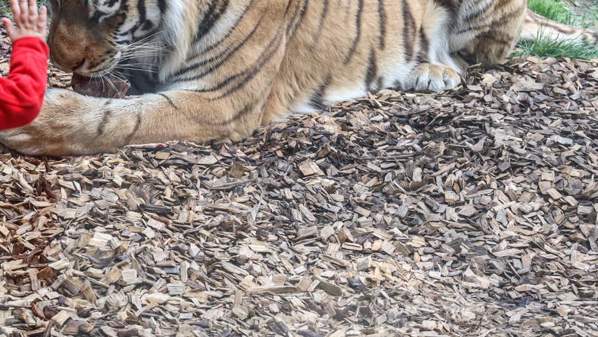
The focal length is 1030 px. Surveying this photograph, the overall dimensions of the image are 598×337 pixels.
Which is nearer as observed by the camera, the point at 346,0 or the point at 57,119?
the point at 57,119

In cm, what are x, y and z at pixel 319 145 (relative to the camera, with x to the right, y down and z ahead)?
(9, -10, 443)

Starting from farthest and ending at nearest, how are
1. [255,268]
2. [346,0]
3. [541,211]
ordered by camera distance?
[346,0] → [541,211] → [255,268]

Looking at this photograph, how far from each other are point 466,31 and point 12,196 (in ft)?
9.33

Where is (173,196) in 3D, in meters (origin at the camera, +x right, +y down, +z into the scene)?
(-0.47, 0.11, 3.85)

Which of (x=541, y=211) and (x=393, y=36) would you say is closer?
(x=541, y=211)

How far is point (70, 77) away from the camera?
4.80 meters

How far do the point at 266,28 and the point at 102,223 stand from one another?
4.79 ft

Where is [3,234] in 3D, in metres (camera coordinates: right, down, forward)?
(-1.01, 0.23, 3.47)

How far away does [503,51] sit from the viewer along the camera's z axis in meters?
5.59

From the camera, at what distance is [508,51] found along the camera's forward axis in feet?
18.4

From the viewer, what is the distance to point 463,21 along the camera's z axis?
221 inches

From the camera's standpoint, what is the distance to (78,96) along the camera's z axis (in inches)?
164

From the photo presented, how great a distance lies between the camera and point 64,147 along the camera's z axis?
4.06 meters

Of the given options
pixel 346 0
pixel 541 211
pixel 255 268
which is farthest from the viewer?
pixel 346 0

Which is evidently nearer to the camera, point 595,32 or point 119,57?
point 119,57

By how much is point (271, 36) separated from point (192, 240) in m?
1.39

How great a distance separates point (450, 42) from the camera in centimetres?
568

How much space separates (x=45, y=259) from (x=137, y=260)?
306mm

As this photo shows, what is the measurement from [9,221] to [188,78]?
1204mm

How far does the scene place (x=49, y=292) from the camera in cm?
322

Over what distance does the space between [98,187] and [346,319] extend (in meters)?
1.07

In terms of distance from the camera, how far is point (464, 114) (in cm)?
479
